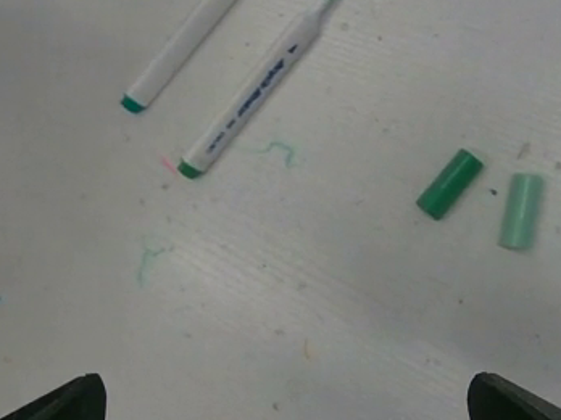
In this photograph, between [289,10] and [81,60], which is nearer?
[289,10]

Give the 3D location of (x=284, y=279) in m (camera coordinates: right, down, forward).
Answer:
(0.002, 0.033, 0.300)

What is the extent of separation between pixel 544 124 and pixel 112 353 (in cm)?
23.9

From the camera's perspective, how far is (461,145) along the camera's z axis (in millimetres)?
273

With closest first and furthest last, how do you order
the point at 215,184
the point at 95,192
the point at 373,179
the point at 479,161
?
the point at 479,161
the point at 373,179
the point at 215,184
the point at 95,192

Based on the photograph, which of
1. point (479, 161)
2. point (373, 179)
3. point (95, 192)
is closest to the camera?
point (479, 161)

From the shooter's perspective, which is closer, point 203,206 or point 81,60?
point 203,206

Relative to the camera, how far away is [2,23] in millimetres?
367

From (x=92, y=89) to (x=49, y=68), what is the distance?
32 millimetres

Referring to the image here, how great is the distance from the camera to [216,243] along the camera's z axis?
31.4 cm

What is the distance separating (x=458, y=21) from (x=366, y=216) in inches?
3.58

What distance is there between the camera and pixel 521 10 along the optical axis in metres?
0.266

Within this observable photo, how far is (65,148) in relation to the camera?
34.9cm

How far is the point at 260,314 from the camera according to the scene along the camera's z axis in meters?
0.304

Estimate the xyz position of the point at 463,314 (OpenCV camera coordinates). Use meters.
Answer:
(0.079, 0.045, 0.270)

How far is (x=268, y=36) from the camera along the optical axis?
1.008ft

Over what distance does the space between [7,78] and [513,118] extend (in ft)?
0.888

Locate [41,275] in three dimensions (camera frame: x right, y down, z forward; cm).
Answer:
(-13.4, 3.7, 35.4)

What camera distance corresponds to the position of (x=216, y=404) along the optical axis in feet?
1.023

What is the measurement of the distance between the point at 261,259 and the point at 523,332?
122 millimetres

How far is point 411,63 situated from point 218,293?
14.0cm

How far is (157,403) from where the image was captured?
12.77 inches

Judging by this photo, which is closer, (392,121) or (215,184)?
(392,121)
